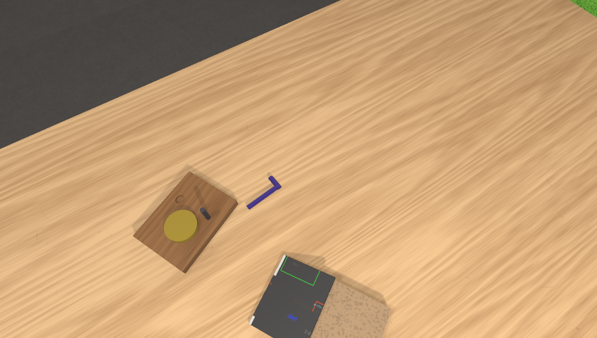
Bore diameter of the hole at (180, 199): 13 millimeters
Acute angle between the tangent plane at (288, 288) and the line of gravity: 75 degrees
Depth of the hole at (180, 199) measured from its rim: 4 millimeters
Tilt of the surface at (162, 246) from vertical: 90 degrees
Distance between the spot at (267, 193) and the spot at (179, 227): 123 millimeters
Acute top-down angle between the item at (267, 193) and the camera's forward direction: 51 degrees
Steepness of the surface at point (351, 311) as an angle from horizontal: 0 degrees
